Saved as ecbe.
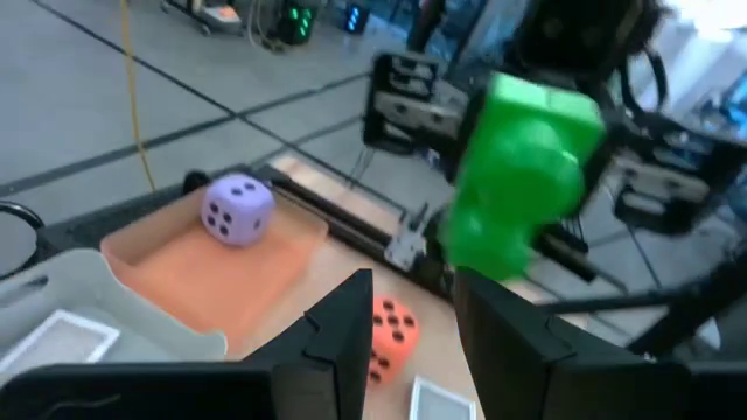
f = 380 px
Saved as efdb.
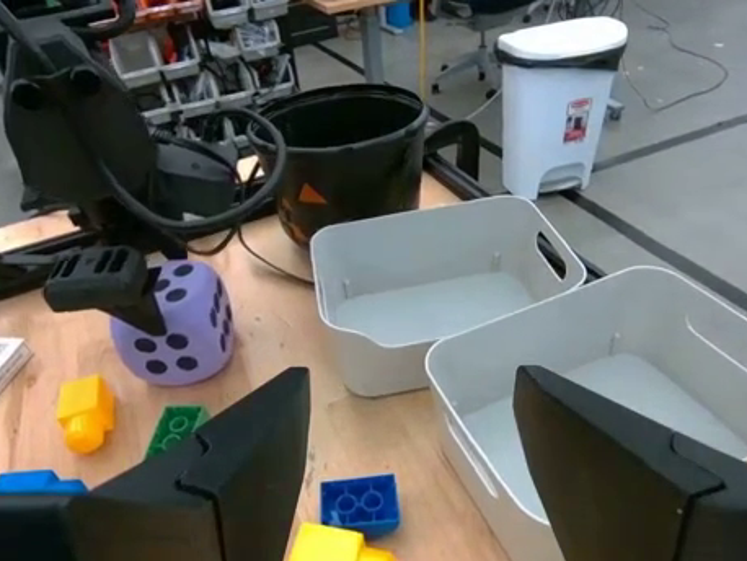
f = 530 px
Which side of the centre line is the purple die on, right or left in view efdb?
left
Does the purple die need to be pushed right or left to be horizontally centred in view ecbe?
right
